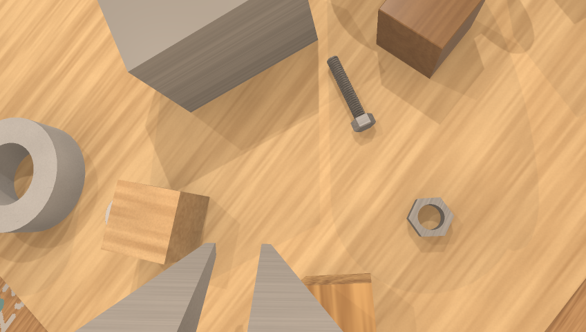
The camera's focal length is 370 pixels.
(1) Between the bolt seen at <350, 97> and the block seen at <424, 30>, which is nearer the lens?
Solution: It's the block.
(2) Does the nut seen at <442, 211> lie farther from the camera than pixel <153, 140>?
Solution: no
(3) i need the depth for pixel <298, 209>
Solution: Around 17.7 cm.
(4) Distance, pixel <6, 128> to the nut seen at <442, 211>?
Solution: The distance is about 21.8 cm.
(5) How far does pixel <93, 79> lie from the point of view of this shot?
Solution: The depth is 21.0 cm.
